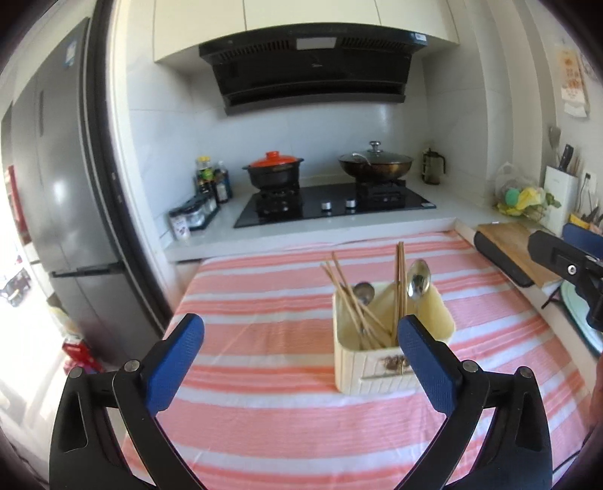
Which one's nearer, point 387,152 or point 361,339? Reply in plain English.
Looks like point 361,339.
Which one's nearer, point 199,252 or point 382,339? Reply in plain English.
Looks like point 382,339.
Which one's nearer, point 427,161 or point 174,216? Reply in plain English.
Looks like point 174,216.
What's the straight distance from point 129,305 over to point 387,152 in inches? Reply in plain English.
Around 49.3 inches.
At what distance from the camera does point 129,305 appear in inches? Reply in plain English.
The camera is 30.0 inches from point 129,305.
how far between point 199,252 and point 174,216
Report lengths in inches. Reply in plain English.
Approximately 6.4 inches.
